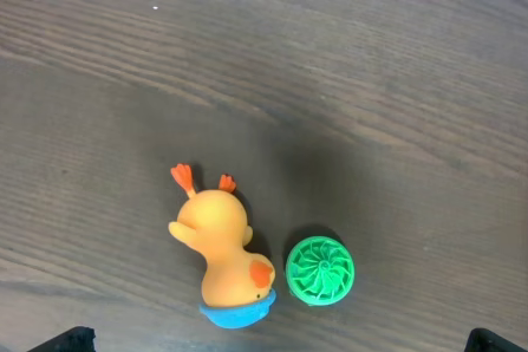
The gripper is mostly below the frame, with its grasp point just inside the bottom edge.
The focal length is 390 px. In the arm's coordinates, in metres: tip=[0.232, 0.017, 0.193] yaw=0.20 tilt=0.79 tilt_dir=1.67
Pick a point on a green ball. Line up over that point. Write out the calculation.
Green ball: at (320, 267)
Where the gripper would land: (243, 345)
Error right in the image: about 0.053 m
Error up in the image: about 0.056 m
Image right, in the arm's axes = (cos(yaw), sin(yaw)) = (cos(0.20), sin(0.20)) = (0.980, 0.199)
Image up, in the arm's axes = (-sin(yaw), cos(yaw)) = (-0.199, 0.980)
Move = error right * image right + error up * image up = 0.053 * (0.980, 0.199) + 0.056 * (-0.199, 0.980) = (0.041, 0.065) m
Goal = tip + move = (0.232, 0.017) + (0.041, 0.065) = (0.273, 0.082) m
Distance to move = sqrt(0.041^2 + 0.065^2) = 0.077 m
Lined up to begin with (within 0.02 m)? 0.077 >= 0.02, so no
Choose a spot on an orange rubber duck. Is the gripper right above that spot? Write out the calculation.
Orange rubber duck: at (209, 228)
Where the gripper would land: (243, 345)
Error right in the image: about -0.028 m
Error up in the image: about 0.077 m
Image right, in the arm's axes = (cos(yaw), sin(yaw)) = (cos(0.20), sin(0.20)) = (0.980, 0.199)
Image up, in the arm's axes = (-sin(yaw), cos(yaw)) = (-0.199, 0.980)
Move = error right * image right + error up * image up = -0.028 * (0.980, 0.199) + 0.077 * (-0.199, 0.980) = (-0.043, 0.070) m
Goal = tip + move = (0.232, 0.017) + (-0.043, 0.070) = (0.189, 0.087) m
Distance to move = sqrt((-0.043)^2 + 0.070^2) = 0.082 m
Lined up (within 0.02 m)? 0.082 >= 0.02, so no
